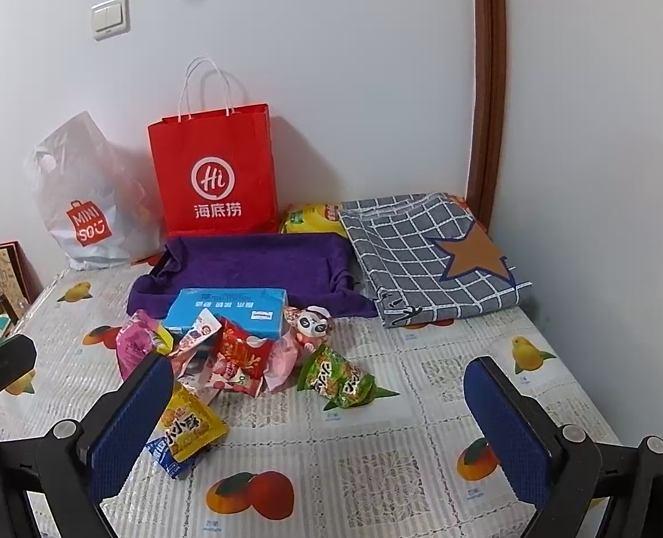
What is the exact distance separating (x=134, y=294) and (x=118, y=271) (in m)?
0.170

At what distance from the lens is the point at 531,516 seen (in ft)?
0.737

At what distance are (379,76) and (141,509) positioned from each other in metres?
0.790

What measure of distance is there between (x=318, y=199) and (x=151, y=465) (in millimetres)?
620

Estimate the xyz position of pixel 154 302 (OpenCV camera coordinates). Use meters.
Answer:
(-0.268, 0.054, 0.479)

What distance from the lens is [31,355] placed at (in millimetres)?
118

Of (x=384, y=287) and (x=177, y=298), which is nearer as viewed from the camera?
(x=177, y=298)

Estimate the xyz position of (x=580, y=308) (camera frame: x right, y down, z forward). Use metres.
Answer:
(0.432, 0.072, 0.485)

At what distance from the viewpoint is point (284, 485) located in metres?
0.280

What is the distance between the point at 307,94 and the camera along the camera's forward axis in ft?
2.076

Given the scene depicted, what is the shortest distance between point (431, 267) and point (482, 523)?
41.5cm

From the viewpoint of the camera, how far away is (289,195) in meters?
0.747

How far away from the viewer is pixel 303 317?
0.405 meters

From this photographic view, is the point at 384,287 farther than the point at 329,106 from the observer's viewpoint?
No

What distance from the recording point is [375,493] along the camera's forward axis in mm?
273

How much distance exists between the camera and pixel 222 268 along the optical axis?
0.611 meters

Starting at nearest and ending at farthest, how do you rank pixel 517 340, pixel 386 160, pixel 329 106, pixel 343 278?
pixel 517 340
pixel 343 278
pixel 329 106
pixel 386 160

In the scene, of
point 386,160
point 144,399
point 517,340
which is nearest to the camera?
point 144,399

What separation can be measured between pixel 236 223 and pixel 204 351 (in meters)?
0.324

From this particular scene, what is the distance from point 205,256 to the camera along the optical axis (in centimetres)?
64.8

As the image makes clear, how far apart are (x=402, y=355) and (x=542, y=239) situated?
39.0 cm

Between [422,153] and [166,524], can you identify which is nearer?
[166,524]

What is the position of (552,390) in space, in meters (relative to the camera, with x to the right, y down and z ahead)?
(0.280, 0.154, 0.354)
